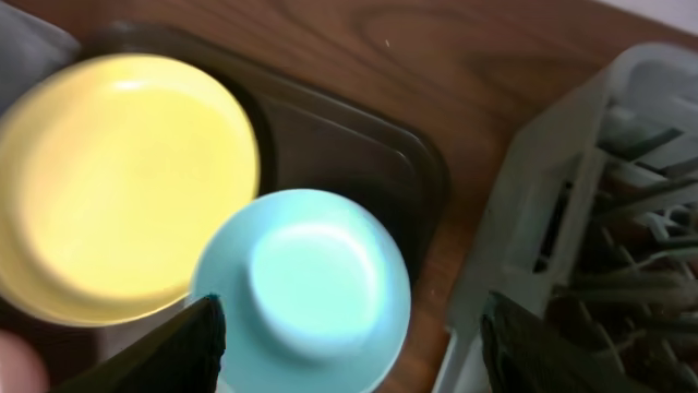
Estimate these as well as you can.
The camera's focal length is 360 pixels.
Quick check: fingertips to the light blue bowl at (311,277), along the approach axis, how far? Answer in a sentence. The approach-axis offset between the TCP and the light blue bowl at (311,277) is 4.3 in.
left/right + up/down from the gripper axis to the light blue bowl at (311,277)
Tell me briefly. It's 0.9 in left and 2.7 in down.
